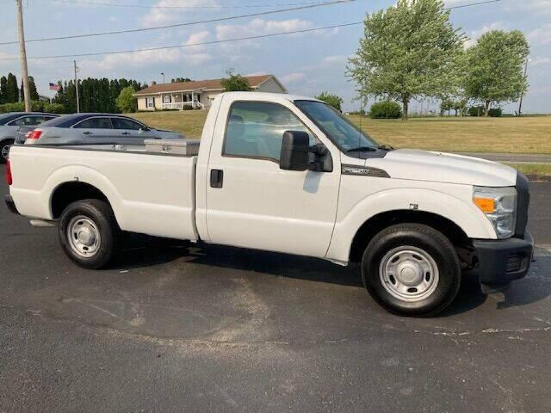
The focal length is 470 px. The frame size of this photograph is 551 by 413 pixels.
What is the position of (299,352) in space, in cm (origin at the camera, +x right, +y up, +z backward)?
(18, -109, -353)

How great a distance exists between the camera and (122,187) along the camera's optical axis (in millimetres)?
4984

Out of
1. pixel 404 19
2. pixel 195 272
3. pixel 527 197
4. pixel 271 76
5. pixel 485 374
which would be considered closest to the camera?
pixel 485 374

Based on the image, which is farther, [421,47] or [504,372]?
[421,47]

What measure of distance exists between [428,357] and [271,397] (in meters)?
1.25

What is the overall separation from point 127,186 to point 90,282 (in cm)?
108

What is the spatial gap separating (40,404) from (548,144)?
2802 centimetres

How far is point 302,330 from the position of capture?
3.88 m

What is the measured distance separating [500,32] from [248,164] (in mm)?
81411

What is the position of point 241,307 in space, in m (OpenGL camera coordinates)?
(-0.32, -0.93, -4.35)

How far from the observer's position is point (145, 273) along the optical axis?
5.25 meters

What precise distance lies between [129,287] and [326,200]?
2213 mm

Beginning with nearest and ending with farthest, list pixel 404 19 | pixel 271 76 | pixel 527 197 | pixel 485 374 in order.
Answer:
pixel 485 374 < pixel 527 197 < pixel 404 19 < pixel 271 76

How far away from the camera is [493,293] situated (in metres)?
4.19

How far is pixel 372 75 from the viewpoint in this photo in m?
49.3

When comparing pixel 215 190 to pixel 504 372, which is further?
pixel 215 190

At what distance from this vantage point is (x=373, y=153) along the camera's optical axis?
14.5 ft

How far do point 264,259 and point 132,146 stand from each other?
2245 millimetres

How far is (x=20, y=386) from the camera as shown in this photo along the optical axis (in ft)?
10.0

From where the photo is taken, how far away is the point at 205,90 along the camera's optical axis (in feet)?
224

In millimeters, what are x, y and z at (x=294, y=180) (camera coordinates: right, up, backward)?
(168, 237, -4266)

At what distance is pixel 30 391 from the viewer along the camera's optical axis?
3012 mm
